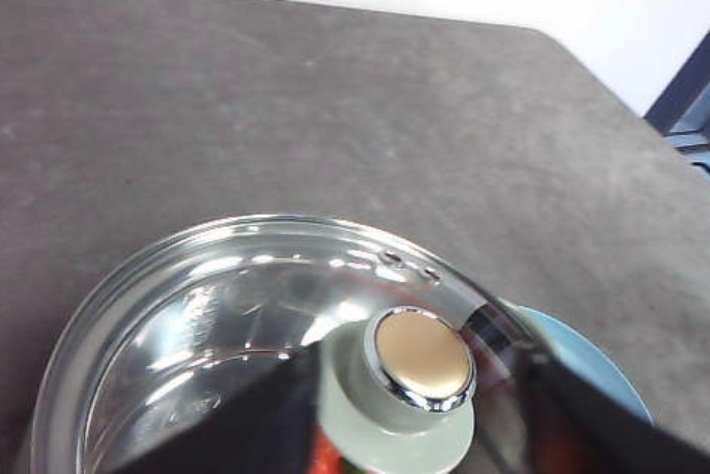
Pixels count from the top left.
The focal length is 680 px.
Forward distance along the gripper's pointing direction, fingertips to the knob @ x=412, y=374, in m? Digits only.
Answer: 0.089
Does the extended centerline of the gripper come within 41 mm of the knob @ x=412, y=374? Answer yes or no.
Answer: No.
